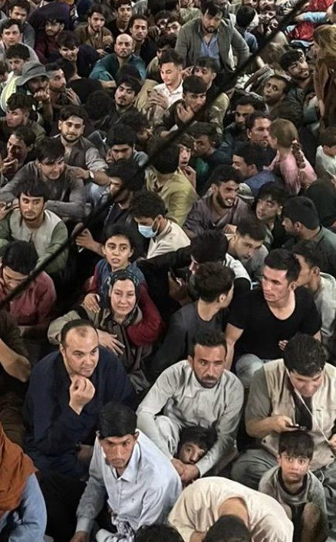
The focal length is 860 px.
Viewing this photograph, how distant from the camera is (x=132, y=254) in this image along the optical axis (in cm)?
344

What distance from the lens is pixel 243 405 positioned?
3139mm

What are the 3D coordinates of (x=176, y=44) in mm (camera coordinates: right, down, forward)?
(63, -1463, 5488)

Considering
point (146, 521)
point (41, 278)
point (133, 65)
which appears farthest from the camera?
point (133, 65)

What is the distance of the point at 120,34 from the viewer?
18.2 ft

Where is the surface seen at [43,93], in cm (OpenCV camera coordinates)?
(-70, -99, 473)

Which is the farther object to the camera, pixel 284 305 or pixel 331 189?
pixel 331 189

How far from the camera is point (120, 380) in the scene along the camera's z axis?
10.3 ft

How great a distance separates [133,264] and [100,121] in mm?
1377

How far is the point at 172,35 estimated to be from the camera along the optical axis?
567cm

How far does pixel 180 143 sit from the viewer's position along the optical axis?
4.00m

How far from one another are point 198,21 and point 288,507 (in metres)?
3.62

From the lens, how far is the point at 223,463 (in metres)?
3.06

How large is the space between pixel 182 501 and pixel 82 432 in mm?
528

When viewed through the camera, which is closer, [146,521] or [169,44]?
[146,521]

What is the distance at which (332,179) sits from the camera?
3.96m

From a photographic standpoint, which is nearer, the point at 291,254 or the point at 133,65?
the point at 291,254

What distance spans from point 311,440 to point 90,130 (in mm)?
2188

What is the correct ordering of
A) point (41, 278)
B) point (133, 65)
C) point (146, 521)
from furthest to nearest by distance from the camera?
point (133, 65), point (41, 278), point (146, 521)

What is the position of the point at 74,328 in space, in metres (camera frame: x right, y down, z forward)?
(-0.32, 0.19, 2.94)

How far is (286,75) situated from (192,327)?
2.12 m

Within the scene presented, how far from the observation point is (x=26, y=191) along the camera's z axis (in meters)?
3.61

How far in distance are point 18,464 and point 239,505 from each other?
67cm
